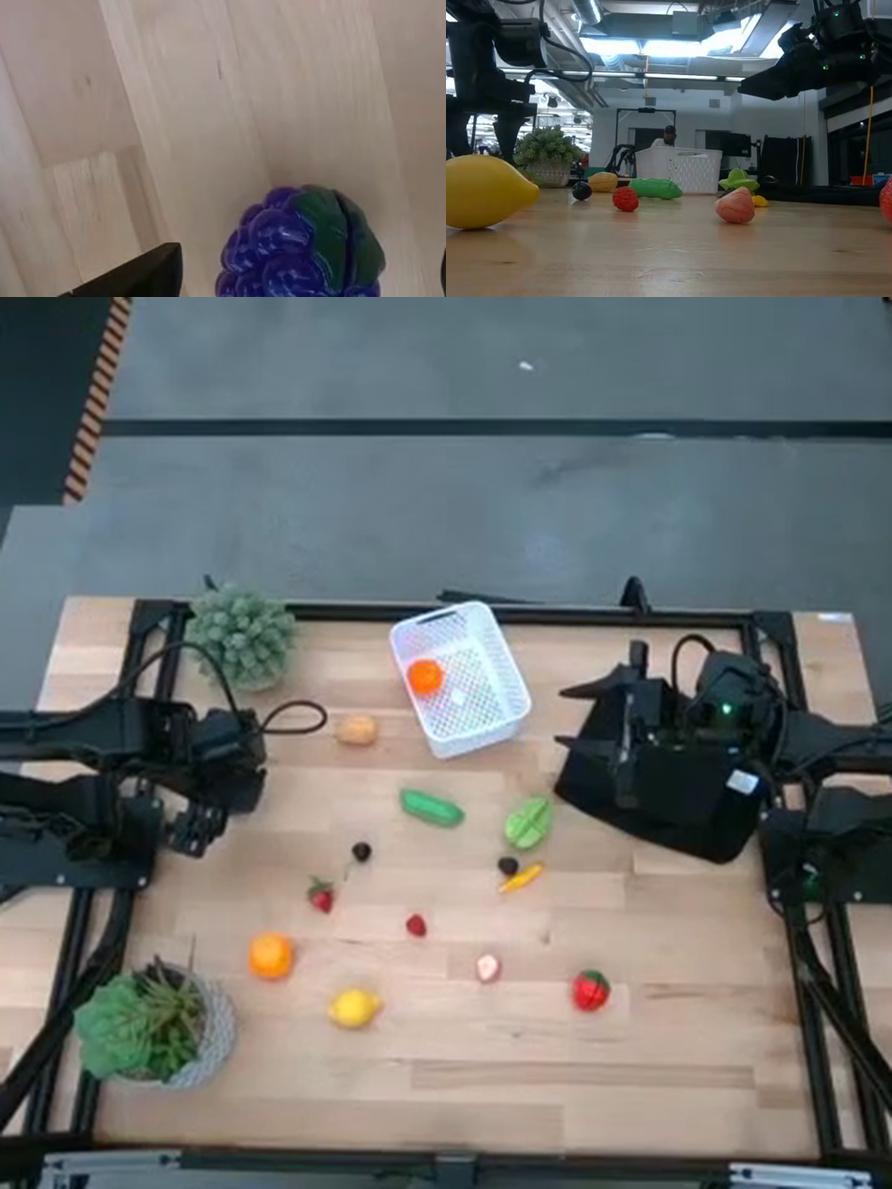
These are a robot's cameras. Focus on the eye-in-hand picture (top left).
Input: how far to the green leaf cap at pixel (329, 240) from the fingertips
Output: 0.008 m
